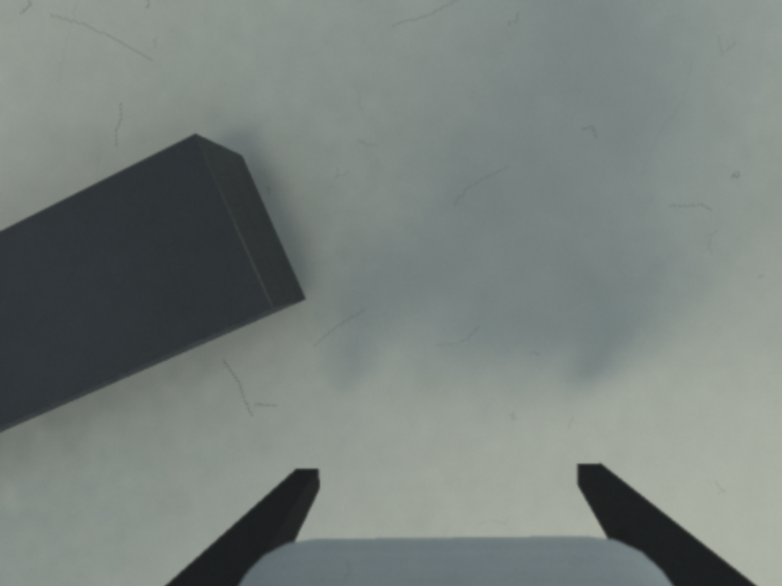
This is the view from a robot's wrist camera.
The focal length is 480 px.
the block sideways correction: left 8.9 cm
the block above/below tool axis (wrist cam): up 5.2 cm
pixel x=289, y=217 L/R of the gripper: left
